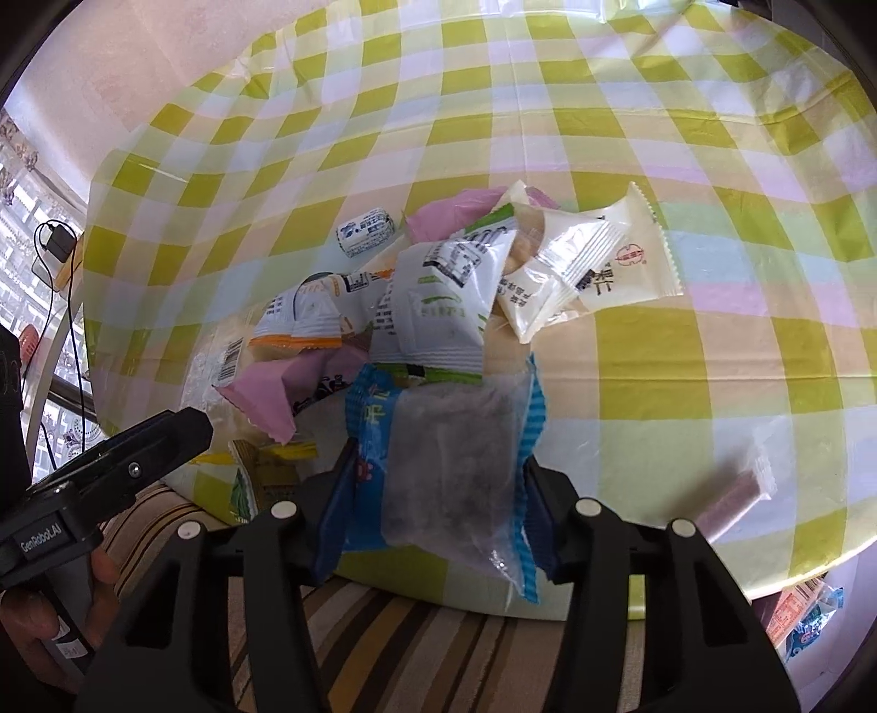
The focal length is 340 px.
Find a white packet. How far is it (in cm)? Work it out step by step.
Location: (433, 310)
Edge pixels: (395, 272), (495, 296)
Size in the image = √((495 − 395)² + (296 − 272)²) = 103 px
Physical size ≈ 3.7 cm
Depth = focal length × physical size ÷ size in the image = 340 × 3.7 ÷ 103 = 12.2 cm
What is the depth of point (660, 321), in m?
0.136
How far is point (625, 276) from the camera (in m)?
0.119
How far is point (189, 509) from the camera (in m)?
0.164
